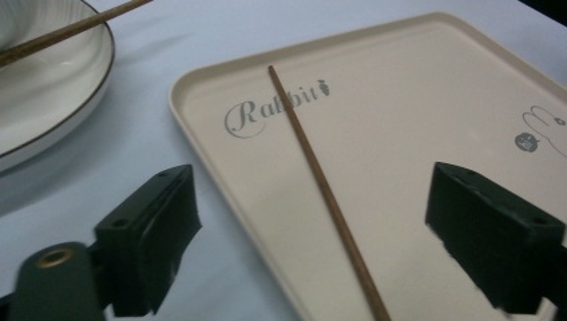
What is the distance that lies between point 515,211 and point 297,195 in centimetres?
12.5

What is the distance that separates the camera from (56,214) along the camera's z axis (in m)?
0.151

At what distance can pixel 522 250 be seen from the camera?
0.063 m

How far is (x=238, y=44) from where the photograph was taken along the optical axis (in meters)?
0.263

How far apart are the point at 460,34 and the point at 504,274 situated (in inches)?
15.18

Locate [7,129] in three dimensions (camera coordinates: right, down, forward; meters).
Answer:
(-0.158, -0.018, 0.165)

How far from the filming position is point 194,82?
0.218 meters

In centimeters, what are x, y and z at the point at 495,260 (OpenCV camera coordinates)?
(5.2, 2.4, 7.0)

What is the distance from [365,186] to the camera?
0.650 ft

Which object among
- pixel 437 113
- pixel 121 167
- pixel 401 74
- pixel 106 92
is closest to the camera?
pixel 121 167

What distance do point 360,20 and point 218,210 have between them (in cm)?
28.1

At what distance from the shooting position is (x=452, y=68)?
12.21 inches

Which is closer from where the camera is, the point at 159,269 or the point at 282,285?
the point at 159,269

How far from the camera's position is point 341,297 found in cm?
15.4

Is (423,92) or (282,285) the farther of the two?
(423,92)

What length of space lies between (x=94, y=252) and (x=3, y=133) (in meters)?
0.157

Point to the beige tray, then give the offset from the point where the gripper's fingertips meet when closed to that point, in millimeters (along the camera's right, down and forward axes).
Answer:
(429,80), offset (136, -87, 173)

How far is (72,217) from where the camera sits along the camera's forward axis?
15.2 cm
